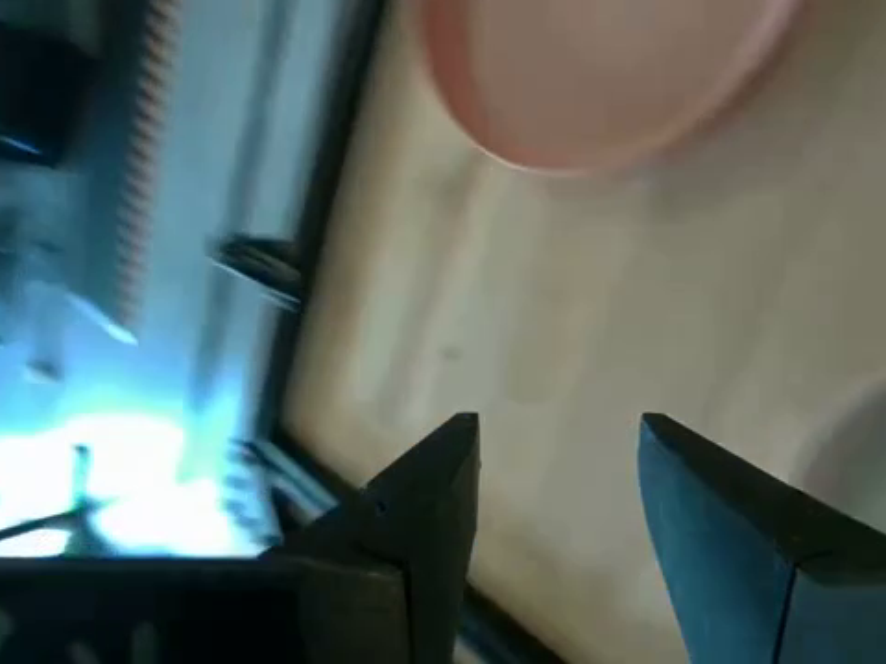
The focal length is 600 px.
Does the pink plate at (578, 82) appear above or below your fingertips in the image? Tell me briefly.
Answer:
The pink plate at (578, 82) appears above the fingertips in the image.
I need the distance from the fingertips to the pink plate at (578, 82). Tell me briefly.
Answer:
Something like 22.3 centimetres.
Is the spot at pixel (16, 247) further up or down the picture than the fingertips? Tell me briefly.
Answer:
The spot at pixel (16, 247) is further up in the picture.
